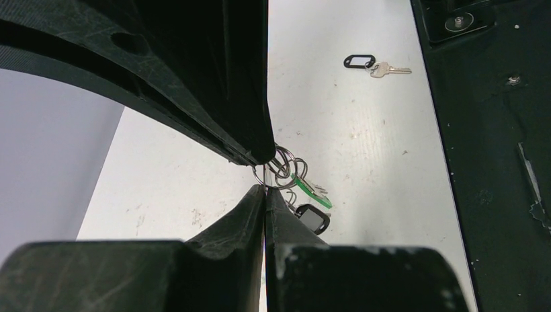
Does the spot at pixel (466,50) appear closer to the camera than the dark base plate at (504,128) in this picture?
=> no
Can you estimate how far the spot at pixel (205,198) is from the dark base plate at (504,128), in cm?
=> 39.8 centimetres
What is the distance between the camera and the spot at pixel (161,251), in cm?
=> 3.3 centimetres
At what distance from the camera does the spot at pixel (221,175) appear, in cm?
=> 47.0 centimetres
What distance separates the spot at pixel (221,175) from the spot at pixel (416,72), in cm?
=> 31.7 centimetres
